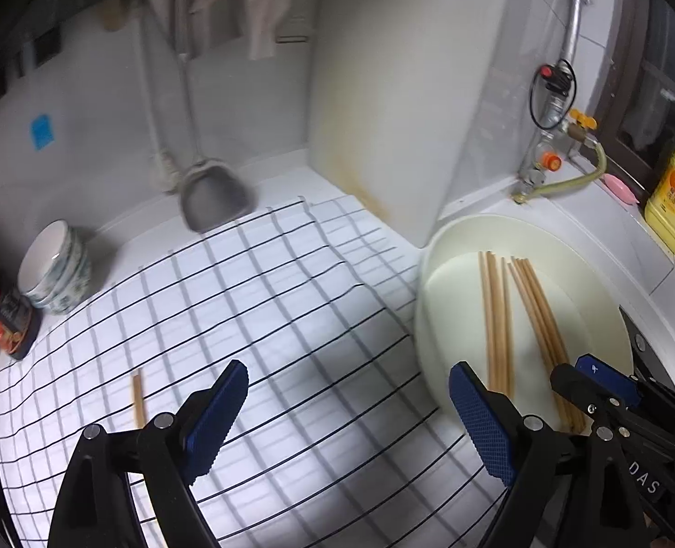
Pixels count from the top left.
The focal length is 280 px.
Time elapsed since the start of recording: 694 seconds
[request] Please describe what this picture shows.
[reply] The picture shows an open black gripper with blue pads above a white checked cloth on a kitchen counter, beside a cream round basin containing several thin sticks, with stacked bowls, a hanging grey utensil and a pipe with valves nearby.
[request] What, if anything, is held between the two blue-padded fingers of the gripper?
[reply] Nothing
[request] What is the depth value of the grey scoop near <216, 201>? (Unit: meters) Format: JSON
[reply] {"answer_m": 0.337}
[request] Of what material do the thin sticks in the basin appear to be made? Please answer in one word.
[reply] Wood
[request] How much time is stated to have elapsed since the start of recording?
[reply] 694 seconds
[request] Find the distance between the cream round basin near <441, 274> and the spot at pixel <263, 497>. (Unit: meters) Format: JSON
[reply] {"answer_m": 0.292}
